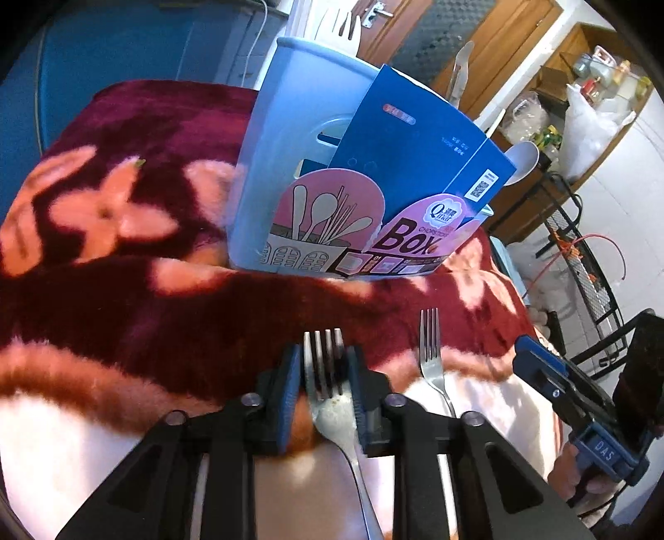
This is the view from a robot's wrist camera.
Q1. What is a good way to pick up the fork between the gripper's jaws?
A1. Close the jaws gently around it, then lift slowly.

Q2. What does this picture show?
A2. A gripper is reaching for a metal fork on a patterned blanket, with a blue utensil box standing behind it.

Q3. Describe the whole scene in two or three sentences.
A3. A light blue plastic container with a blue and pink cardboard label sits on a soft, dark red blanket with a peach flower pattern, and some utensils stick out of it. Two metal forks lie on the blanket in front, one of them between the black and blue jaws of a gripper. Behind are a wooden door, a shelf holding bags and other items, and part of a second gripper with a hand beside it at the right.

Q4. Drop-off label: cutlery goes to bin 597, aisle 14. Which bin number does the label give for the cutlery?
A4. The cutlery goes to bin 597.

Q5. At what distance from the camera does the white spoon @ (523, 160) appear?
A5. approx. 153 mm

